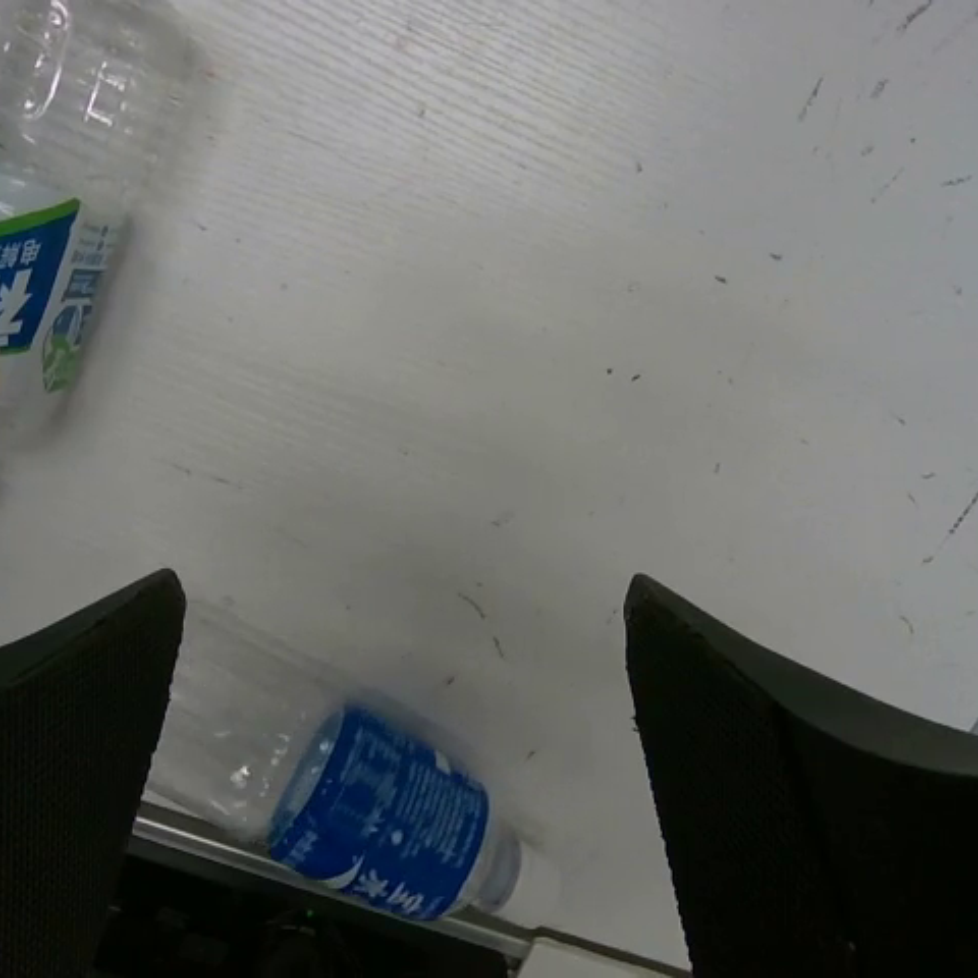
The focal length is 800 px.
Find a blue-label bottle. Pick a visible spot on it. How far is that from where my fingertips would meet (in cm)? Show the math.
Where the fingertips would meet: pixel (400, 590), depth ≈ 14.9 cm
Blue-label bottle: pixel (384, 813), depth ≈ 29.7 cm
Ahead = object depth − fingertip depth = 29.7 − 14.9 = 14.8 cm
Right of the fingertips ≈ -1.3 cm
Down from the fingertips ≈ 10.0 cm
Straight-line distance = √(ahead² + right² + down²) = √(14.8² + (-1.3)² + 10.0²) = 17.9 cm
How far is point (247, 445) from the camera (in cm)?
32.0
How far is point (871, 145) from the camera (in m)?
0.293
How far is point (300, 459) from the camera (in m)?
0.322
